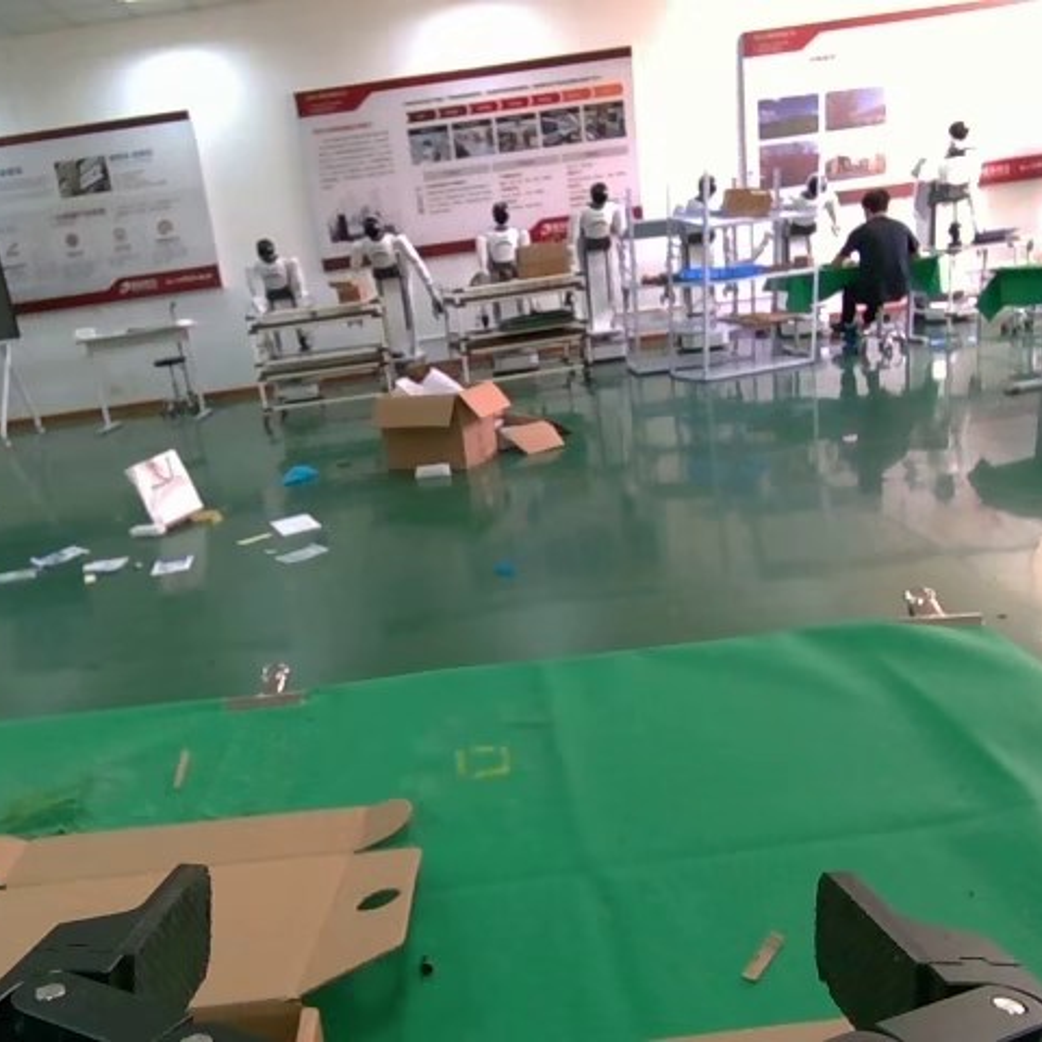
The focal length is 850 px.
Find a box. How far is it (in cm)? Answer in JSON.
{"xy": [426, 428], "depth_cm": 434.3}
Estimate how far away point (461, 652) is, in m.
2.708
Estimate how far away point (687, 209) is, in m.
6.241
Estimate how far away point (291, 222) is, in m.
6.336
